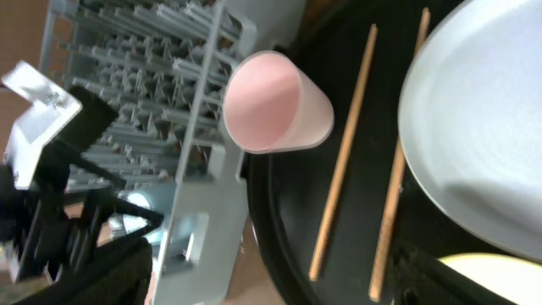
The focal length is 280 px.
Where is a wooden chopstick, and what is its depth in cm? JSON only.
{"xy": [371, 41], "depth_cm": 24.8}
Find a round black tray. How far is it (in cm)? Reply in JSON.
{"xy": [289, 174], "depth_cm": 29.2}
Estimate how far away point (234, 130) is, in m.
0.228
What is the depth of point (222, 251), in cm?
31.1
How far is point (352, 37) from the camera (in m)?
0.260
